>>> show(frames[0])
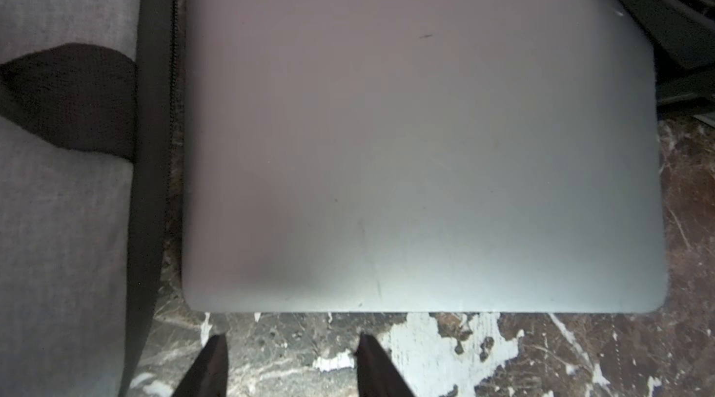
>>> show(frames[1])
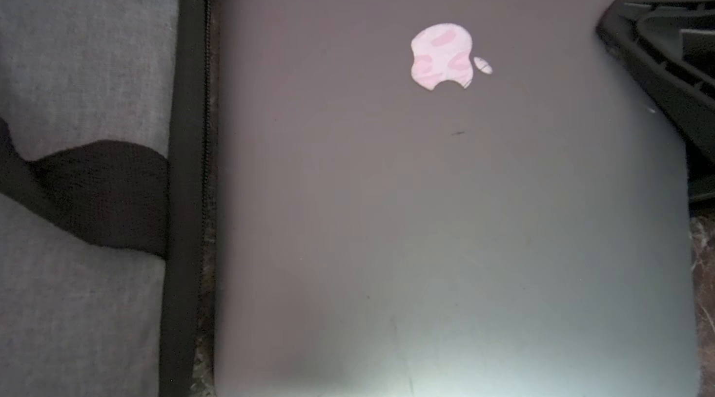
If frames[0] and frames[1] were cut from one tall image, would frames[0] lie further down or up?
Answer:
down
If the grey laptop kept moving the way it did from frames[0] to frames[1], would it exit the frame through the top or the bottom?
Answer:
the bottom
